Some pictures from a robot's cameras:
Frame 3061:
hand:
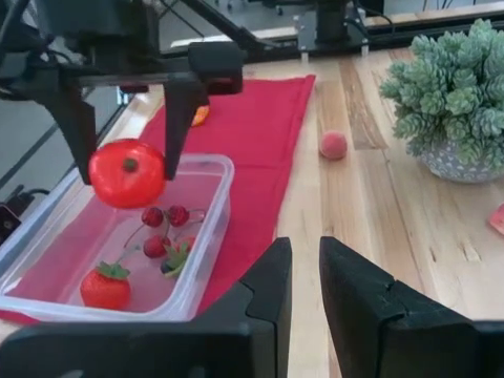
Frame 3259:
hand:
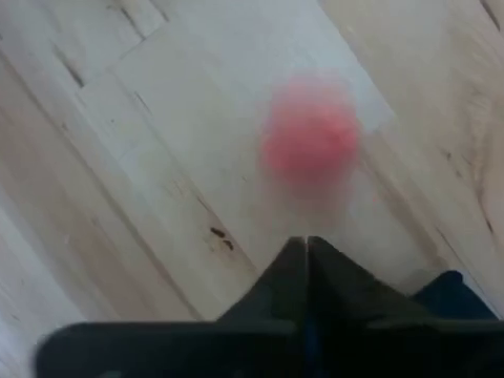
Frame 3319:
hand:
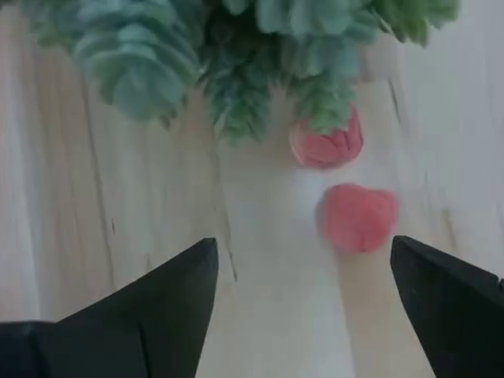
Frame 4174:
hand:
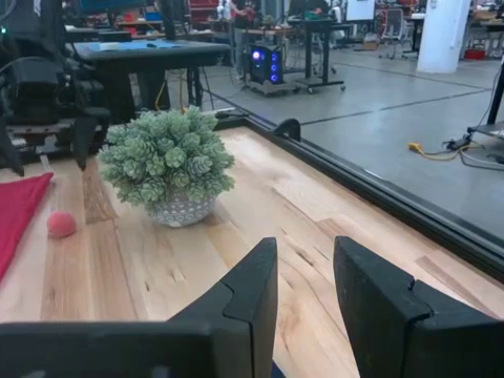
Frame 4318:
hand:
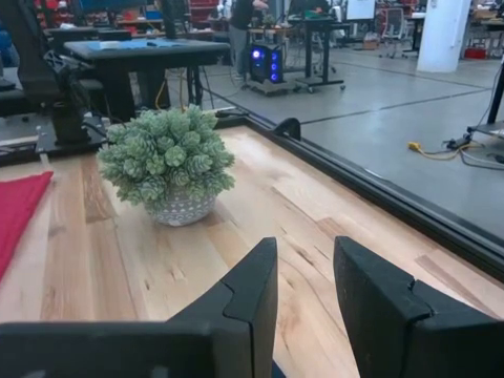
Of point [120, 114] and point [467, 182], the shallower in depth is point [120, 114].
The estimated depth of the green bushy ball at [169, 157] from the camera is 0.359 m.
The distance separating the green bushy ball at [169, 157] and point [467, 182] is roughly 2.455 m.
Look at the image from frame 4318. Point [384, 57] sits 5.824 m from the camera.
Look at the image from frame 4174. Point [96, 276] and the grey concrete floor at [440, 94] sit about 4.966 m from each other.
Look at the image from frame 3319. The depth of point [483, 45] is 0.151 m.
